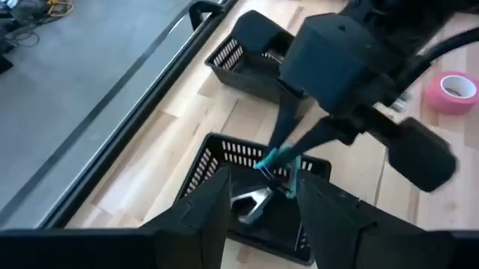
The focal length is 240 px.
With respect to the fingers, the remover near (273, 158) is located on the right.
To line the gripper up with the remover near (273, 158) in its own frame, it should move 0.7 inches right and 1.6 inches down.
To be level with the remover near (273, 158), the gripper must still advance 4.2 inches.
